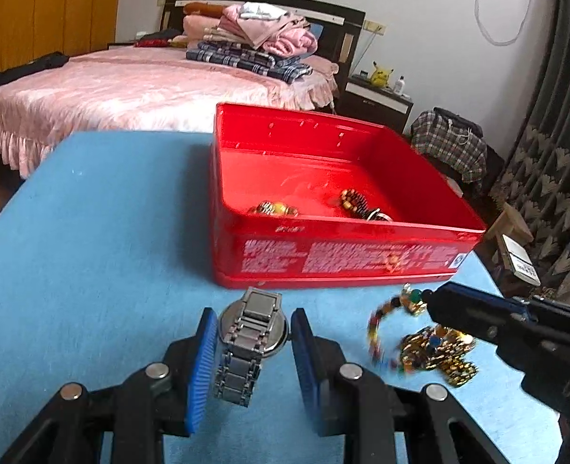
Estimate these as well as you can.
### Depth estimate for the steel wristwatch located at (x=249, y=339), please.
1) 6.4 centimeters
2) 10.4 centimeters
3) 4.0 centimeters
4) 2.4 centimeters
2)

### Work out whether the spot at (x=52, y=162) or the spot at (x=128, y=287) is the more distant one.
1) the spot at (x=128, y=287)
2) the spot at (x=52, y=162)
2)

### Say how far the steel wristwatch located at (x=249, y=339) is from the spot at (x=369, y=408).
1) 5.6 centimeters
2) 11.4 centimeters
1)

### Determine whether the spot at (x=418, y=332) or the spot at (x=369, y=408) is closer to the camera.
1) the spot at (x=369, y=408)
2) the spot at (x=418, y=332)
1)

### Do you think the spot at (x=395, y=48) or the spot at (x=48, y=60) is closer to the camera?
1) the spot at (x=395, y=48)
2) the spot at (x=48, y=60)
2)

